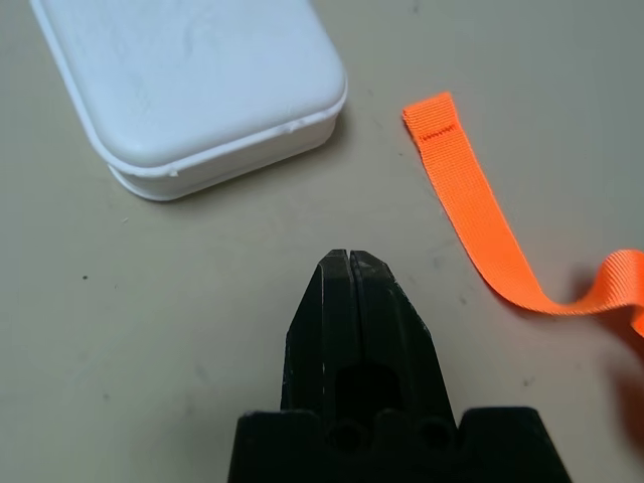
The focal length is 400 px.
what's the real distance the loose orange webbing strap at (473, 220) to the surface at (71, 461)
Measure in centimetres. 15.6
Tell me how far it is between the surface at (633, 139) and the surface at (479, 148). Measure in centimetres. 8.4
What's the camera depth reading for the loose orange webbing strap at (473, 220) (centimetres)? 15.9
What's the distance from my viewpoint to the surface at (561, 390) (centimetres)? 14.5
